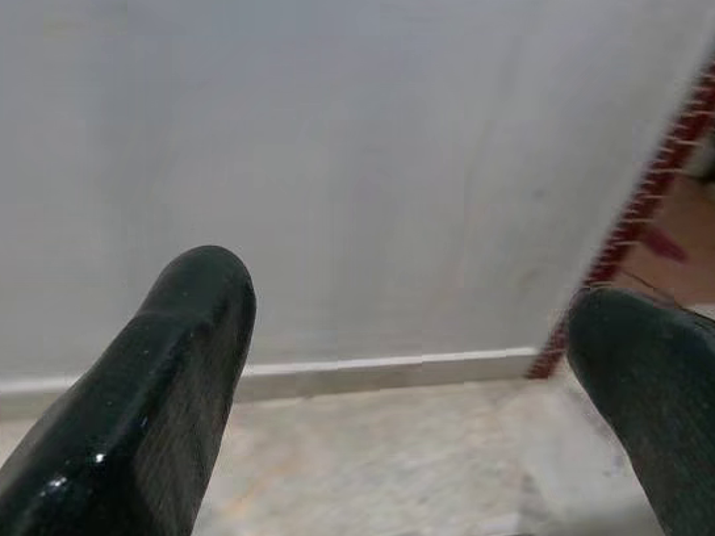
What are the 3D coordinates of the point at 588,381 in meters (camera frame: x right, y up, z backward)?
(0.042, -0.021, -0.095)

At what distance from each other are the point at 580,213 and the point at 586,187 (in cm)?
5.1

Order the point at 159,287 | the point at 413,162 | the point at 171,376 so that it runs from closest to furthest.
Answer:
the point at 171,376 < the point at 159,287 < the point at 413,162

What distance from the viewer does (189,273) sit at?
0.090 metres

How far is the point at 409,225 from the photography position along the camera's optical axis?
83.4 centimetres

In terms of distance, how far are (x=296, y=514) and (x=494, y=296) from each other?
50.2 centimetres

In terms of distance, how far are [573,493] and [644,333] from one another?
3.402 ft

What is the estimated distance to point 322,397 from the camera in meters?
1.015

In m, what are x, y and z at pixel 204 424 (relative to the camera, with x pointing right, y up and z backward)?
(-0.021, -0.022, -0.076)

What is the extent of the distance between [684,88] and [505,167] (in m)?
0.308

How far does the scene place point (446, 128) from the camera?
0.756 meters

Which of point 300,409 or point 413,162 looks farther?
point 300,409

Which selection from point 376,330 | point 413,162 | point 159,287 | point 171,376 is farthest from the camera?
point 376,330

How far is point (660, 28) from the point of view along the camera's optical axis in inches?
29.77

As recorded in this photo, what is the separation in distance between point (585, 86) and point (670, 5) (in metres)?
0.163

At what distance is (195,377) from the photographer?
0.071m

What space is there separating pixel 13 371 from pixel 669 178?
109.1cm

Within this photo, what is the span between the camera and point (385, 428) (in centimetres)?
99.1

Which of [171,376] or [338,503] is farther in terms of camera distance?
[338,503]

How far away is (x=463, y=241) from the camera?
875 mm

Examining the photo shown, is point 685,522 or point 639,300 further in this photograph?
point 639,300

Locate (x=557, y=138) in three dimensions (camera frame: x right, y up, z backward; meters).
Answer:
(0.306, 0.197, -0.802)

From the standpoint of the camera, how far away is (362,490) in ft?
2.936
